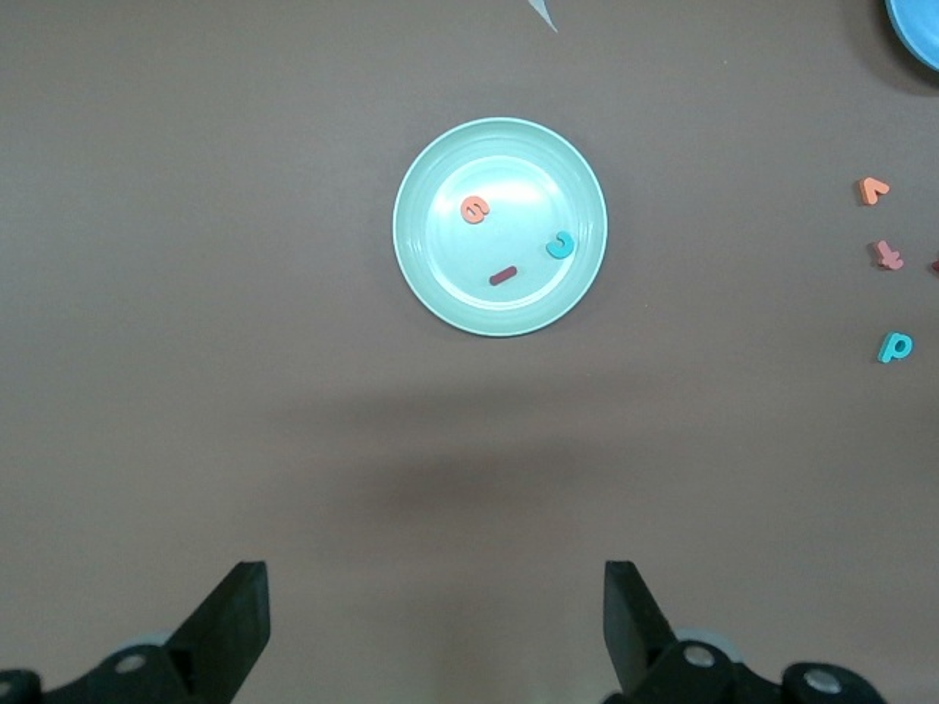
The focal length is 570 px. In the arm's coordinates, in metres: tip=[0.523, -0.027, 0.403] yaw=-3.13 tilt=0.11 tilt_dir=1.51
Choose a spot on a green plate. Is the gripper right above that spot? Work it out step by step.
Green plate: at (442, 279)
Going straight down, the gripper lands at: (466, 340)
Error right in the picture ≈ -0.022 m
Error up in the picture ≈ 0.060 m
Picture right, in the arm's axes = (cos(yaw), sin(yaw)) = (cos(-3.13), sin(-3.13)) = (-1.000, -0.012)
Picture up, in the arm's axes = (-sin(yaw), cos(yaw)) = (0.012, -1.000)
Move = error right * picture right + error up * picture up = -0.022 * (-1.000, -0.012) + 0.060 * (0.012, -1.000) = (0.023, -0.060) m
Goal = tip + move = (0.523, -0.027) + (0.023, -0.060) = (0.546, -0.087) m
Length of the move = sqrt(0.023^2 + (-0.060)^2) = 0.064 m
Lined up (within 0.02 m)? 0.064 >= 0.02, so no
